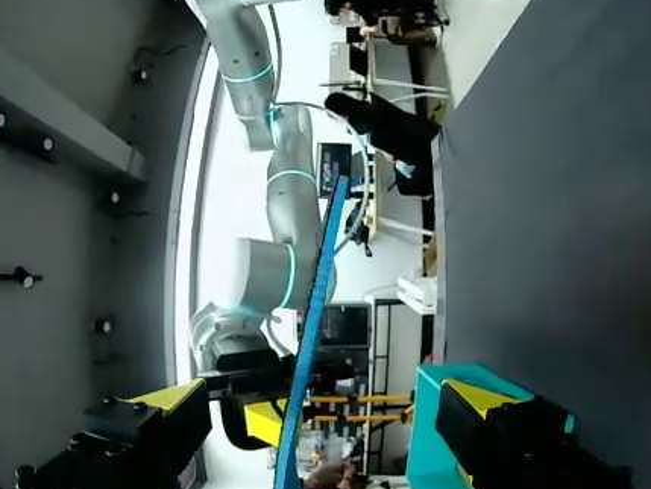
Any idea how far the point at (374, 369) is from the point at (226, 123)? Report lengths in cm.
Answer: around 294.3 cm
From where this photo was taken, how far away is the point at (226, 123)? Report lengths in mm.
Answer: around 3287 mm
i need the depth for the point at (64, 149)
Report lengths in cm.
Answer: around 177.9 cm
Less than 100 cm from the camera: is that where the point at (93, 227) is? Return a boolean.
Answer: false
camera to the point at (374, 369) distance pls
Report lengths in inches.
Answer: around 101.4 in
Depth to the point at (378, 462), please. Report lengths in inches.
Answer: around 102.7 in
